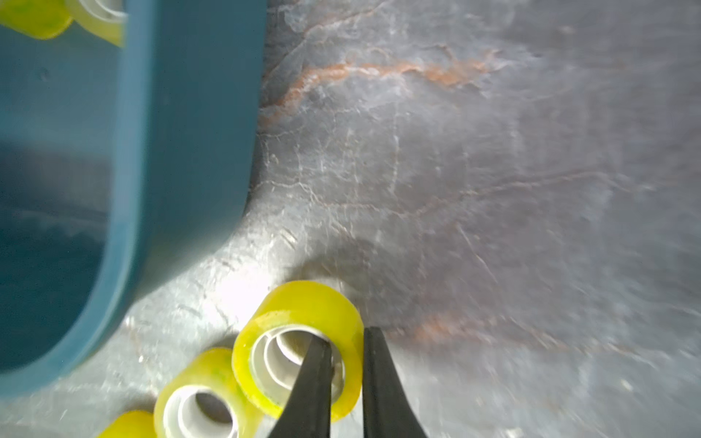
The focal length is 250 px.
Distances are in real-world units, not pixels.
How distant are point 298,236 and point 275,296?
0.028 meters

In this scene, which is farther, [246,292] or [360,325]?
[246,292]

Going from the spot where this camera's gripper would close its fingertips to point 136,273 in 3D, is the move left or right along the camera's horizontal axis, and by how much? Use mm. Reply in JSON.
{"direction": "left", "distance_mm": 43}

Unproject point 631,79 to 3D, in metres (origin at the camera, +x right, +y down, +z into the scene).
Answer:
(0.103, -0.045, 0.088)

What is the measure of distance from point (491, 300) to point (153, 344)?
16.6 cm

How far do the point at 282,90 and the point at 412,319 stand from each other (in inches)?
4.28

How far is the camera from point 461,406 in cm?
10.9

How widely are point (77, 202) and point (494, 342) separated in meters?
0.204

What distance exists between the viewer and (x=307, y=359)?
77mm

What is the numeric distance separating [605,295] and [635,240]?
0.022m

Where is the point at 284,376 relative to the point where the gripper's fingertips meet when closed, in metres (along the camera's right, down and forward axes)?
(-0.024, 0.009, 0.000)

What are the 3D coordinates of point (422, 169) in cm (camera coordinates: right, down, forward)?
(3.2, -1.7, 10.1)

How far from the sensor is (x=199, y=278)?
12.0cm

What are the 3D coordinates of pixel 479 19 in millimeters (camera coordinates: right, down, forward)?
(51, -69, 93)

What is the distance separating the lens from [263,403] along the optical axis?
0.296 feet

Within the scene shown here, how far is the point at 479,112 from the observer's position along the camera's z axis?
96 mm

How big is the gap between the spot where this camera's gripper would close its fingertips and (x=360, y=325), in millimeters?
14

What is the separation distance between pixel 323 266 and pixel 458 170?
0.069m

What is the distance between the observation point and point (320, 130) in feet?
0.344

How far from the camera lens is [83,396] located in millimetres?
137

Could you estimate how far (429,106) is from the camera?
98 mm

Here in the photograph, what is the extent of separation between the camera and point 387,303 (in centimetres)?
10.9

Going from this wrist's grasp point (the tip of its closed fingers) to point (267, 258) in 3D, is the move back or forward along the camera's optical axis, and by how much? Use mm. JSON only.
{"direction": "forward", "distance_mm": 19}
